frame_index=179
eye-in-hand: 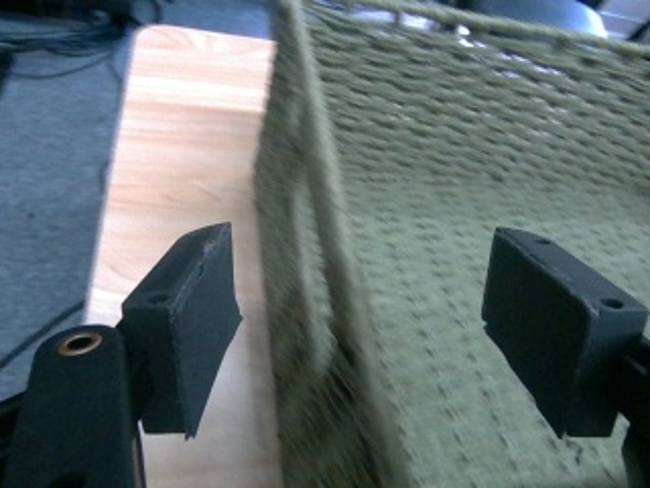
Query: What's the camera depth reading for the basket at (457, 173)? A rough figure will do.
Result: 320 mm.
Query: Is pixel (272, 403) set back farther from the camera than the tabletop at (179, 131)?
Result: No.
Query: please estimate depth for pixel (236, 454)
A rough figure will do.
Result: 189 mm.
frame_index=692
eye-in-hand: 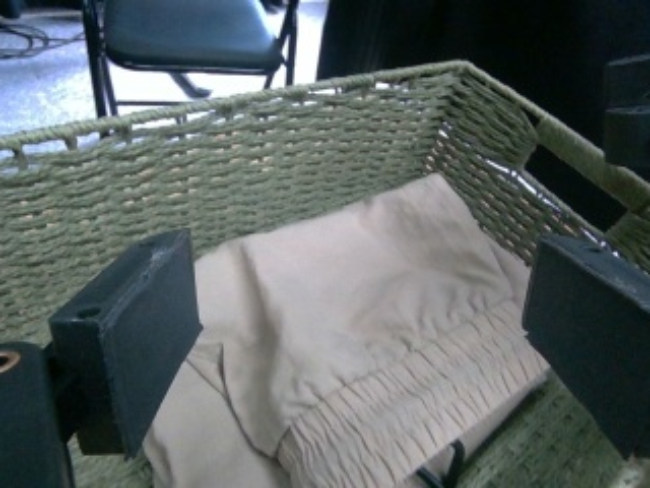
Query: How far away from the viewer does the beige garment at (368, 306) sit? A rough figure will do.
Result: 290 mm.
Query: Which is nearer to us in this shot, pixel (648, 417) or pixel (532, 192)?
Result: Pixel (648, 417).
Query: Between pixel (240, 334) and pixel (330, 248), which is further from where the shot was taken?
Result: Pixel (330, 248).
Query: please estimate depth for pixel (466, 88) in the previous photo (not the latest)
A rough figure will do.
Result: 275 mm.
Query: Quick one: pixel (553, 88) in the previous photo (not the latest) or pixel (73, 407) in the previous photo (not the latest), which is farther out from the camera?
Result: Pixel (553, 88) in the previous photo (not the latest).
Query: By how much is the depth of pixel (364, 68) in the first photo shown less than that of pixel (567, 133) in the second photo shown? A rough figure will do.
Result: 52 mm.
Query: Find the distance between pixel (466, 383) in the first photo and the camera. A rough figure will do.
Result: 228 mm.
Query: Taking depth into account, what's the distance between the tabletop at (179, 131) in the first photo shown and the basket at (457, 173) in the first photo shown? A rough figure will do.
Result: 199 mm.
